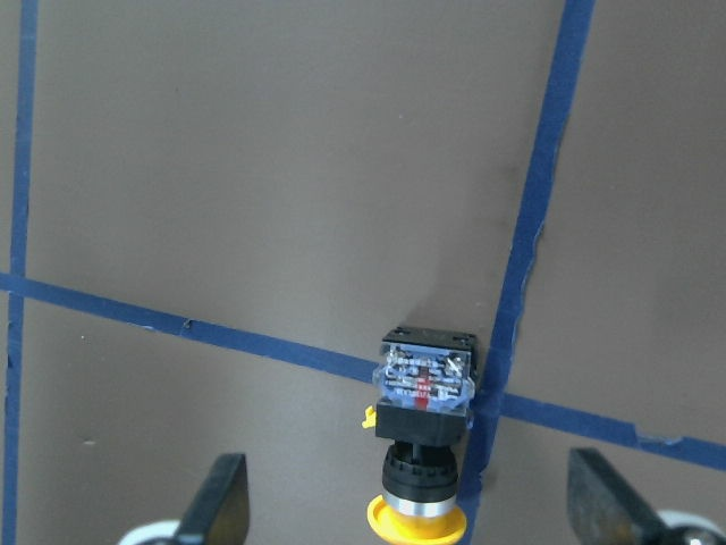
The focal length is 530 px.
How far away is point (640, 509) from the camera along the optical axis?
112mm

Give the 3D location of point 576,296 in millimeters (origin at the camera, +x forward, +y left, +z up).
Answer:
(197, -80, -8)

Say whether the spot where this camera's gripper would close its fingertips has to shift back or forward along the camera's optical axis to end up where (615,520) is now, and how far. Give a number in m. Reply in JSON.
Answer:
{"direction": "back", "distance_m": 0.043}

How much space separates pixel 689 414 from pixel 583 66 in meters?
0.13

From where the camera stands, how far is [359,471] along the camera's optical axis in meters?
0.23

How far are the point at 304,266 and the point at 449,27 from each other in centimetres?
10.9

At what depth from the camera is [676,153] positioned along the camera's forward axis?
0.597ft

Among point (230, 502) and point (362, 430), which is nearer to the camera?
point (230, 502)

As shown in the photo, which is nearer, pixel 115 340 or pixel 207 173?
pixel 207 173

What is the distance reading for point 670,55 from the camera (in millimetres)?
178

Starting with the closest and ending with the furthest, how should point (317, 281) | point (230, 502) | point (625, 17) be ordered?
point (230, 502) < point (625, 17) < point (317, 281)

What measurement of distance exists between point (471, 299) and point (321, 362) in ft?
0.23

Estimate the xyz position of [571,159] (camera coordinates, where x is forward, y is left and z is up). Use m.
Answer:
(0.191, -0.075, 0.042)

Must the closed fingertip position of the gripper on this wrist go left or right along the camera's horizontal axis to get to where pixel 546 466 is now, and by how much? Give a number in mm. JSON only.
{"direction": "right", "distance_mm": 60}

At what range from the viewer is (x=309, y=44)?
210 mm

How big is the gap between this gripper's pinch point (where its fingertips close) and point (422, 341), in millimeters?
47

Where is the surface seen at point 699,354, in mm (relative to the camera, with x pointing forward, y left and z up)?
(189, -121, -29)

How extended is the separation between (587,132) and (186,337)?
190mm

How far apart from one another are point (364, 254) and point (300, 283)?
3.2cm

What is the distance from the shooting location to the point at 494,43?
19.2 cm

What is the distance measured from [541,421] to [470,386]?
0.143ft

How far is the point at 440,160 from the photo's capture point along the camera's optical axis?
20.3cm

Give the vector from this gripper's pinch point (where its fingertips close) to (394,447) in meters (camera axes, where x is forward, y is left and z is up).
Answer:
(0.047, 0.000, -0.011)

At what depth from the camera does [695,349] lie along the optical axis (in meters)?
0.19

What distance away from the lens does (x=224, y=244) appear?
233 millimetres

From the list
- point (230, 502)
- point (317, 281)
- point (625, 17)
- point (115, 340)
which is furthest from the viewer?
point (115, 340)
